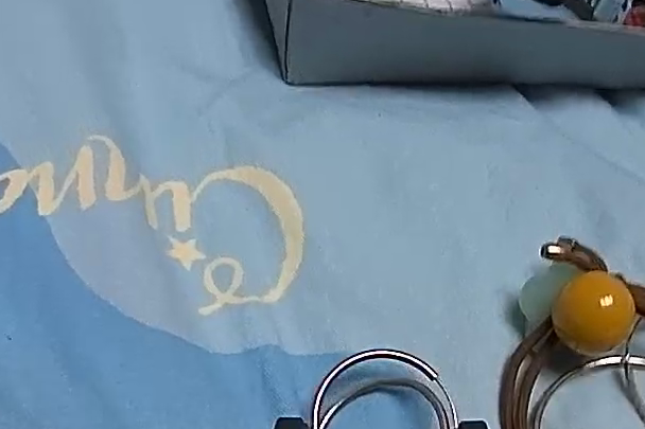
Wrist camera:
To place the grey box seen at 328,36 at the yellow bead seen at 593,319, the robot would have to move it horizontally to the right in the image.
Vertical direction in the photo, the grey box seen at 328,36 to the yellow bead: down.
the depth move for the yellow bead to reach the grey box seen at 328,36, relative to the camera, is farther
